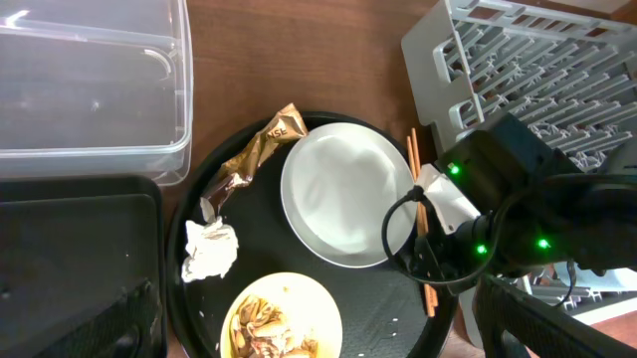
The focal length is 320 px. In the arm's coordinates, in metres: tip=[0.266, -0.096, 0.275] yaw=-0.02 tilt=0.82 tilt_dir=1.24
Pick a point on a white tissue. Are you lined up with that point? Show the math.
White tissue: pixel (213, 243)
Where the gripper would land, going straight down: (234, 285)
Gap right in the image ≈ -0.027 m
Gap up in the image ≈ 0.040 m
Image right, in the arm's axes = (cos(yaw), sin(yaw)) = (cos(-0.02), sin(-0.02)) = (1.000, -0.020)
Image up, in the arm's axes = (-sin(yaw), cos(yaw)) = (0.020, 1.000)
Move = gap right × image right + gap up × image up = -0.027 × (1.000, -0.020) + 0.040 × (0.020, 1.000) = (-0.026, 0.041) m
Target = tip + move = (0.266, -0.096) + (-0.026, 0.041) = (0.240, -0.055) m
Distance to move = √((-0.026)² + 0.041²) = 0.049 m
Lined up (within 0.02 m)? 0.049 ≥ 0.02, so no
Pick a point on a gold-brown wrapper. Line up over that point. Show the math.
Gold-brown wrapper: pixel (286, 129)
Where the gripper would land, going straight down: (234, 285)
Gap right in the image ≈ 0.041 m
Gap up in the image ≈ 0.179 m
Image right, in the arm's axes = (cos(yaw), sin(yaw)) = (cos(-0.02), sin(-0.02)) = (1.000, -0.020)
Image up, in the arm's axes = (-sin(yaw), cos(yaw)) = (0.020, 1.000)
Move = gap right × image right + gap up × image up = 0.041 × (1.000, -0.020) + 0.179 × (0.020, 1.000) = (0.045, 0.178) m
Target = tip + move = (0.266, -0.096) + (0.045, 0.178) = (0.311, 0.082) m
Distance to move = √(0.045² + 0.178²) = 0.184 m
Lined up before the move (within 0.02 m)? 0.184 ≥ 0.02, so no
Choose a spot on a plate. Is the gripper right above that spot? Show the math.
Plate: pixel (345, 178)
Where the gripper would land, going straight down: (234, 285)
Gap right in the image ≈ 0.132 m
Gap up in the image ≈ 0.137 m
Image right, in the arm's axes = (cos(yaw), sin(yaw)) = (cos(-0.02), sin(-0.02)) = (1.000, -0.020)
Image up, in the arm's axes = (-sin(yaw), cos(yaw)) = (0.020, 1.000)
Move = gap right × image right + gap up × image up = 0.132 × (1.000, -0.020) + 0.137 × (0.020, 1.000) = (0.135, 0.134) m
Target = tip + move = (0.266, -0.096) + (0.135, 0.134) = (0.401, 0.038) m
Distance to move = √(0.135² + 0.134²) = 0.190 m
Lined up (within 0.02 m)? 0.190 ≥ 0.02, so no
